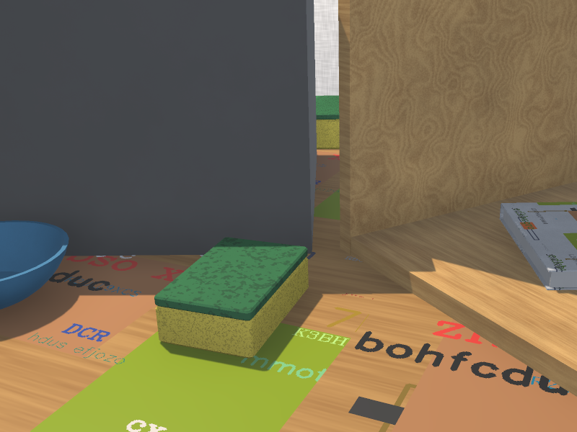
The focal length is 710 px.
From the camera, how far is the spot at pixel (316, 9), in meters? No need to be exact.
1.24m
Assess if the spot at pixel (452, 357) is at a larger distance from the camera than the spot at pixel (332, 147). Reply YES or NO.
NO
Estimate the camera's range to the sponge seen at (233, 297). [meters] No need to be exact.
0.39m
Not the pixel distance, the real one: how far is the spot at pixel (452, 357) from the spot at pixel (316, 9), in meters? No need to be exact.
0.96m
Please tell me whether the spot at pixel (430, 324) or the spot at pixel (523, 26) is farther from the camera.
The spot at pixel (523, 26)
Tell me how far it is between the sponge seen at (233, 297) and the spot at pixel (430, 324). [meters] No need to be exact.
0.12m
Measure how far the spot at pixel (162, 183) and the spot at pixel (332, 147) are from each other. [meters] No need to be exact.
0.31m
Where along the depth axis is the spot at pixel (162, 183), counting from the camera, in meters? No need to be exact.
0.50m
